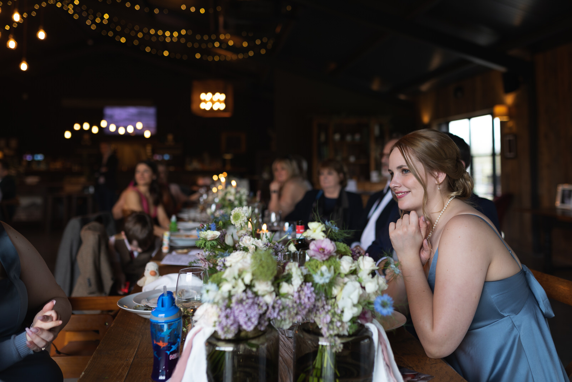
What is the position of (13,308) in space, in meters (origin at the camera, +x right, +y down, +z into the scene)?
(-0.87, 0.37, 1.30)

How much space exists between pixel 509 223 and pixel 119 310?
22.5 feet

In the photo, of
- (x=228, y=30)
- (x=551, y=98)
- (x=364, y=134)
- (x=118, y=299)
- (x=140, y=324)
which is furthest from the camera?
(x=364, y=134)

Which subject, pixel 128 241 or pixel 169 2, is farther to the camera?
pixel 169 2

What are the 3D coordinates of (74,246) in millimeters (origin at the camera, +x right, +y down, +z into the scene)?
(-1349, 352, 2609)

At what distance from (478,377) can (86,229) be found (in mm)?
2234

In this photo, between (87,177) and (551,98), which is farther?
(87,177)

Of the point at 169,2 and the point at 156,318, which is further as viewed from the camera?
the point at 169,2

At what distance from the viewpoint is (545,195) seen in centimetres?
603

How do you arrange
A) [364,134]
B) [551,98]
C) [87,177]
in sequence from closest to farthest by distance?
[551,98], [364,134], [87,177]

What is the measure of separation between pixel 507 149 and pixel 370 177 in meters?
3.15

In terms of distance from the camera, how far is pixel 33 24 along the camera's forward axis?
31.8ft

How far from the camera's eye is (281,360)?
3.47 feet

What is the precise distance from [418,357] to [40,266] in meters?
1.29

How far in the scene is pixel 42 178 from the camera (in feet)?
40.4

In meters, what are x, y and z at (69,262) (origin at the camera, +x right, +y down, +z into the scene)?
(-1.37, 0.45, 2.59)

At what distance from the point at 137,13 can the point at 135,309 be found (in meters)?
9.92

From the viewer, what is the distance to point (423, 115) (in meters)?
9.52

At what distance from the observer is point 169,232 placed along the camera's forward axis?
9.25 feet

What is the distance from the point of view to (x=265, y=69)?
1178 centimetres

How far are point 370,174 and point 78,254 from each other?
25.5 ft

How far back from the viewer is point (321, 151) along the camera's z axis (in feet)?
31.1

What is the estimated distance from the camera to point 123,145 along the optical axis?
14812 millimetres
